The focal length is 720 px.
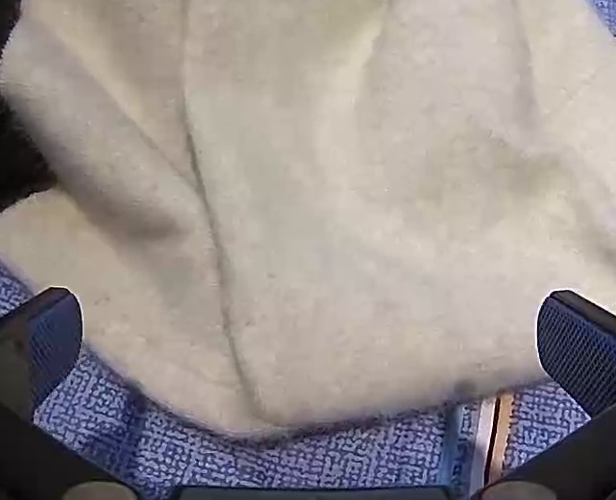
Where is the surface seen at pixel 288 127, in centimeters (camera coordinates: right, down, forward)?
(-0.7, -4.2, 24.6)

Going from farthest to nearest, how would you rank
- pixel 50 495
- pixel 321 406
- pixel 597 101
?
pixel 597 101 → pixel 321 406 → pixel 50 495

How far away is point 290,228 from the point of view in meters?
0.22

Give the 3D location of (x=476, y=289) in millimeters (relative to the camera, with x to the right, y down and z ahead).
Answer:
(55, 14, 232)

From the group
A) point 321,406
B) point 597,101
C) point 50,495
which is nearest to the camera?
point 50,495

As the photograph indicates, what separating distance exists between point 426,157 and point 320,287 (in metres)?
0.07

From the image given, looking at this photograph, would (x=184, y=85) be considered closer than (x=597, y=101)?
Yes

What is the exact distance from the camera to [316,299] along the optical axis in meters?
0.21

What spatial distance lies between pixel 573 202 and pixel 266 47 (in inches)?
5.14

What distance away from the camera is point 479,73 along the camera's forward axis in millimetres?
258

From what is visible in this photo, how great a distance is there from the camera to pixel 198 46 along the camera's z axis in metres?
0.24

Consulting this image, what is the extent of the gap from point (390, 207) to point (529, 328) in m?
0.06

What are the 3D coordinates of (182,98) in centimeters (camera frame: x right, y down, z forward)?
(-4.2, -5.0, 23.4)

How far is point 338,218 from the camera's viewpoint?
0.808 feet

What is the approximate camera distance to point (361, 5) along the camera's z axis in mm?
269

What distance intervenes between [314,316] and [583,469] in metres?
0.15

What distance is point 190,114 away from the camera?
23.0 cm

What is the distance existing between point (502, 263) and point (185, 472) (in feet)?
0.41

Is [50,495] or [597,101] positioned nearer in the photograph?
[50,495]

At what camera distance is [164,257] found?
23.0cm

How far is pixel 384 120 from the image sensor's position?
25.5cm

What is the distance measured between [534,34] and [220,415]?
20.5 cm
